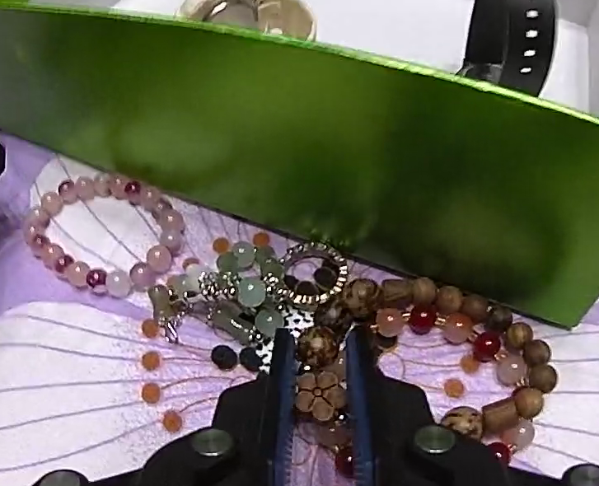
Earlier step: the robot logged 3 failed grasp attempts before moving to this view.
Question: Depth estimate for the carved flower bead at (320, 392), please.
Answer: 127 mm.

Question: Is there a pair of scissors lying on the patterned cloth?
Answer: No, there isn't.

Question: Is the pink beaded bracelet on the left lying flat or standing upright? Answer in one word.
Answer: Flat

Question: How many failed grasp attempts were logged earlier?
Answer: The robot logged 3 failed grasp attempts.

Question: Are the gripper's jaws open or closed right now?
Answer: The gripper is open, with a gap between its jaws.

